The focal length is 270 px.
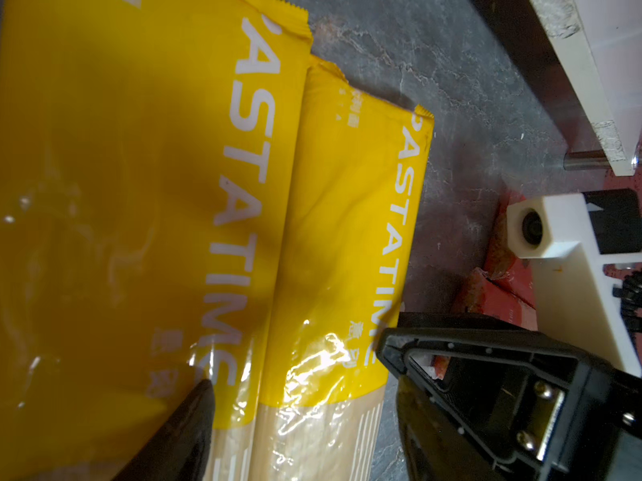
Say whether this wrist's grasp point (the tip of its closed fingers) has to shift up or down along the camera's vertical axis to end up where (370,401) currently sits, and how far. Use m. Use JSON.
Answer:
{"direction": "down", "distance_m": 0.031}

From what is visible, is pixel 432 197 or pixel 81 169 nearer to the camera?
pixel 81 169

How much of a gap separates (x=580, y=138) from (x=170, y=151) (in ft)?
1.889

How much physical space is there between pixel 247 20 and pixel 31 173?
72 millimetres

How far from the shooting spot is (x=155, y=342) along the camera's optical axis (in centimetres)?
8.1

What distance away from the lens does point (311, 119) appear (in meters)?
0.116

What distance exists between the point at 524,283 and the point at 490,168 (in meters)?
0.117

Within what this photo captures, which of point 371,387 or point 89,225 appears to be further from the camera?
point 371,387

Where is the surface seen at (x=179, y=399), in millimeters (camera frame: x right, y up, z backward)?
(-46, -49, -87)

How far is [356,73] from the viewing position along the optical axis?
0.494 ft

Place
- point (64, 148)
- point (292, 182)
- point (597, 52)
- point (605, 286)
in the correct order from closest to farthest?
1. point (64, 148)
2. point (292, 182)
3. point (605, 286)
4. point (597, 52)

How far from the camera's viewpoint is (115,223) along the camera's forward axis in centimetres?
7.2

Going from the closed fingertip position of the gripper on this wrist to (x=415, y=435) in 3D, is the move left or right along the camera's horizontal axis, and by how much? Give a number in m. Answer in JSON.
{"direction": "right", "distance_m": 0.034}

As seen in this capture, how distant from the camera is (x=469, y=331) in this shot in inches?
5.70

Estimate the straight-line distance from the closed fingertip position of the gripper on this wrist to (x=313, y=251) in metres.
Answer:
0.053

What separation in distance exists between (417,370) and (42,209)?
0.531 feet

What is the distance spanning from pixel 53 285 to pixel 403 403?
0.107m

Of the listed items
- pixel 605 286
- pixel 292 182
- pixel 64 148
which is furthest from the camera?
pixel 605 286

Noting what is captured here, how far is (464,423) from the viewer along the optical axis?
0.448 ft

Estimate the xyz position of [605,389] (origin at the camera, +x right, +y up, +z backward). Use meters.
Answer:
(0.113, -0.055, -0.115)

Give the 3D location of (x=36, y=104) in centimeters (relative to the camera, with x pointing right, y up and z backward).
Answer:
(-6.9, 3.1, -6.1)

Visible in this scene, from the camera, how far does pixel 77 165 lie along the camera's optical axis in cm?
6.7

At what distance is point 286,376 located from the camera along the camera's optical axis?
0.118 meters

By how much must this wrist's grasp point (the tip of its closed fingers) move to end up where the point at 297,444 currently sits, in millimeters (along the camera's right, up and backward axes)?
(-5, -36, -29)

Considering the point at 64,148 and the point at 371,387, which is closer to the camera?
the point at 64,148

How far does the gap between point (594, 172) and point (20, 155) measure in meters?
0.749

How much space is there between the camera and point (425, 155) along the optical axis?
0.498 feet
